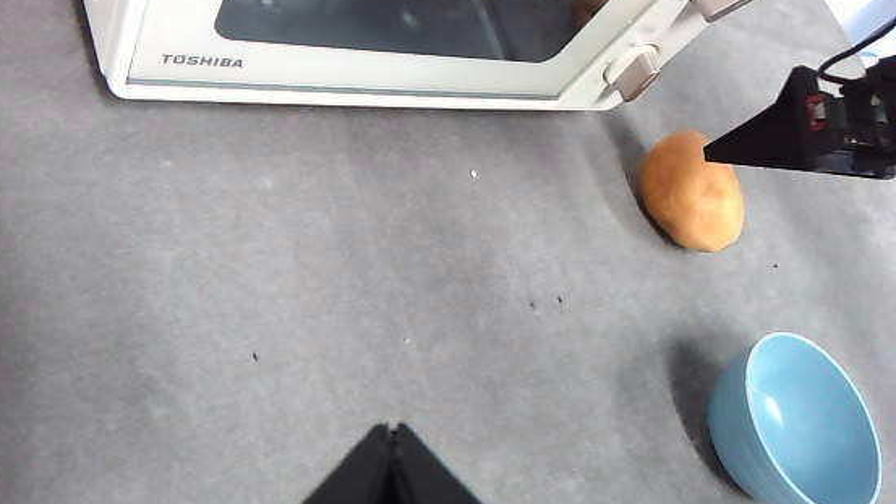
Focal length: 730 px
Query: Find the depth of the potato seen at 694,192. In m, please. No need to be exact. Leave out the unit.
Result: 0.53
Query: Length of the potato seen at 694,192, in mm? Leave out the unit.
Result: 93
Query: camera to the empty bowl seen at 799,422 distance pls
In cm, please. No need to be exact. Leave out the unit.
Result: 51
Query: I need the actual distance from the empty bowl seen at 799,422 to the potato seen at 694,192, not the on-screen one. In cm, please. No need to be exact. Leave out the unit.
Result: 18
